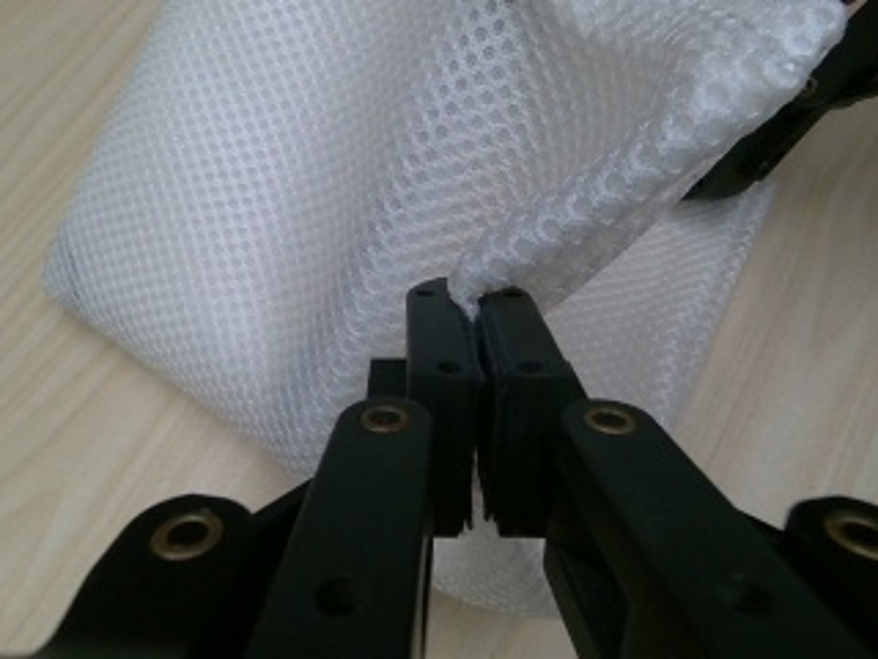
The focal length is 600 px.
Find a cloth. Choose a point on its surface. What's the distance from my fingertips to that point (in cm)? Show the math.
Where the fingertips would meet: pixel (475, 340), depth ≈ 11.2 cm
Cloth: pixel (360, 146), depth ≈ 15.0 cm
Ahead = object depth - fingertip depth = 15.0 - 11.2 = 3.8 cm
Right of the fingertips ≈ -2.5 cm
Down from the fingertips ≈ -4.8 cm
Distance = √(ahead² + right² + down²) = √(3.8² + (-2.5)² + (-4.8)²) = 6.6 cm
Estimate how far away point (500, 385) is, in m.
0.081
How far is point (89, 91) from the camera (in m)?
0.242
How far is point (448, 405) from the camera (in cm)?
8.2
